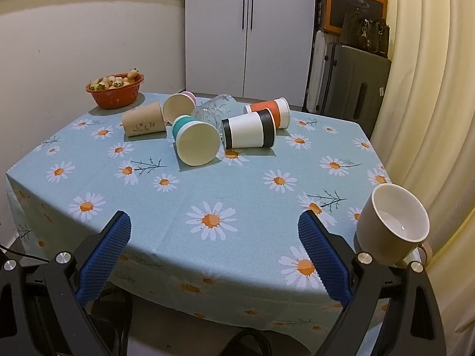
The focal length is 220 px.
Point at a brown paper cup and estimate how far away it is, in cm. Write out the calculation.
Position in the image: (145, 118)
Edge pixels: (139, 107), (146, 134)
Apparent size = √((146 − 139)² + (134 − 107)²) = 28 px
Real size ≈ 5.8 cm
Depth = focal length × real size ÷ apparent size = 220 × 5.8 ÷ 28 = 45.6 cm
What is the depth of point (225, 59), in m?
1.61
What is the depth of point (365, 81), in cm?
92.8
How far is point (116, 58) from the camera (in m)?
0.97
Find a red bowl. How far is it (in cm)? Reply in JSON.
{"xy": [122, 96], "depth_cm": 55.8}
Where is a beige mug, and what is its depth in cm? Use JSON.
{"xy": [380, 231], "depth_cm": 17.1}
